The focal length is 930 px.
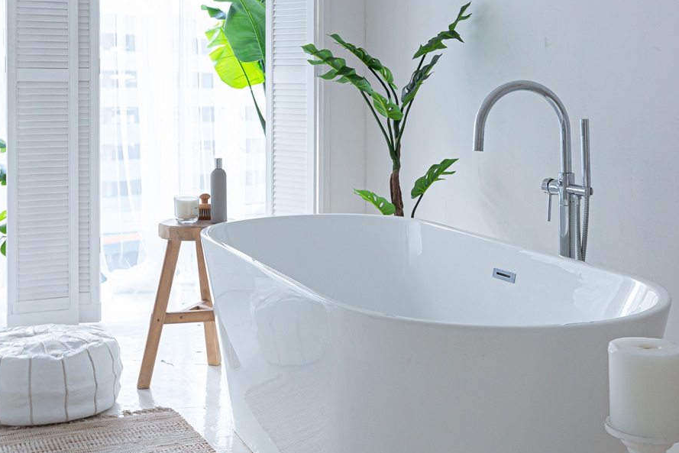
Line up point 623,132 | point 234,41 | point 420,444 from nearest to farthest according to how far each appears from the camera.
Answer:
1. point 420,444
2. point 623,132
3. point 234,41

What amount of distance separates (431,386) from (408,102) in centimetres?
217

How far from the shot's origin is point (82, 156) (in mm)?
4304

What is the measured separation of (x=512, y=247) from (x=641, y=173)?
0.55m

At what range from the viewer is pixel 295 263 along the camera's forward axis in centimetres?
340

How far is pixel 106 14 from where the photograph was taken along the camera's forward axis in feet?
16.3

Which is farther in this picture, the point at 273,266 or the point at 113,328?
the point at 113,328

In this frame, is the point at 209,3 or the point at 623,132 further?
the point at 209,3

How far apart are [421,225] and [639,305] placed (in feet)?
4.14

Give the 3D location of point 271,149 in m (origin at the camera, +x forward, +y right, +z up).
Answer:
(4.64, -0.33, 0.38)

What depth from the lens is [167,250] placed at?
11.5 ft

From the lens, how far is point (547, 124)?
3.30 metres

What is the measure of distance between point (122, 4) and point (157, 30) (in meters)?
0.22

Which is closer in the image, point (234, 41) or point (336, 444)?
point (336, 444)

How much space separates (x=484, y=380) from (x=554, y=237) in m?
1.66

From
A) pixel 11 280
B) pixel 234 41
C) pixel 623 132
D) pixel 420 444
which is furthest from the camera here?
pixel 234 41

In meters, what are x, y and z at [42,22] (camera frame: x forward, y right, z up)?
(4.19, -1.31, 0.90)

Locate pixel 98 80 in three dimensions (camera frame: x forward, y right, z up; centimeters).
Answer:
(431, -109, 66)

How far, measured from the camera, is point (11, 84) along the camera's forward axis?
415 centimetres

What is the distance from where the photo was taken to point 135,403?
3272 millimetres

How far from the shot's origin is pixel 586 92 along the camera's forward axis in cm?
307

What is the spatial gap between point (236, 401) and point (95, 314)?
174 centimetres

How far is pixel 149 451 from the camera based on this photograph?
111 inches
